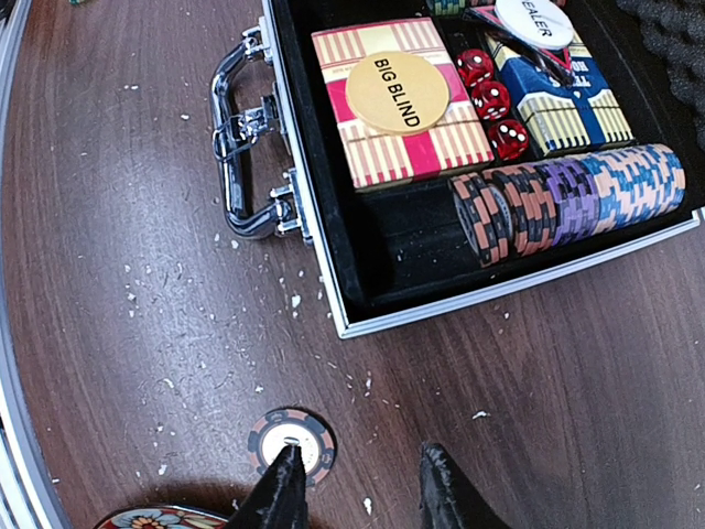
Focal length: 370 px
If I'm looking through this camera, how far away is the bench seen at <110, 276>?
I'd say 17 cm.
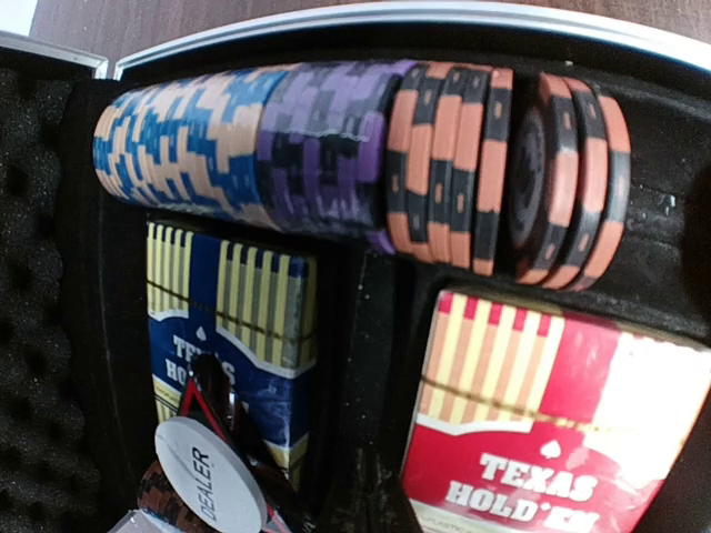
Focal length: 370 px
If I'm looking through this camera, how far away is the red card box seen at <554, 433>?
I'd say 7 cm.
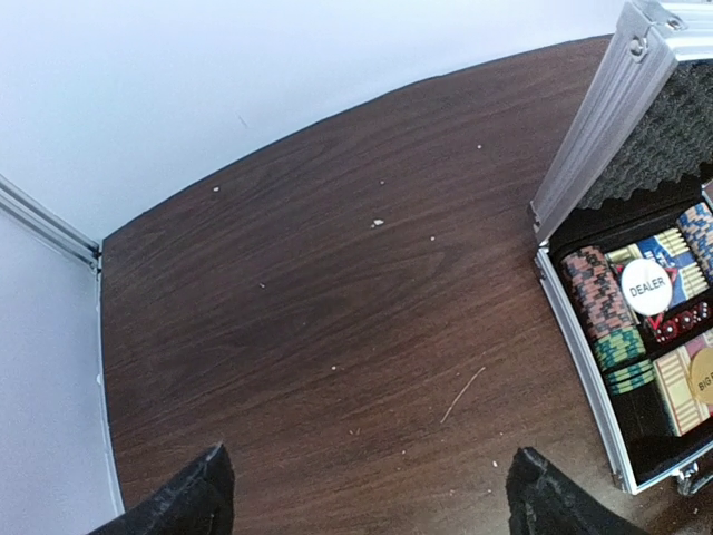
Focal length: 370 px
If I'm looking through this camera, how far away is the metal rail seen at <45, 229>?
I'd say 38 cm.
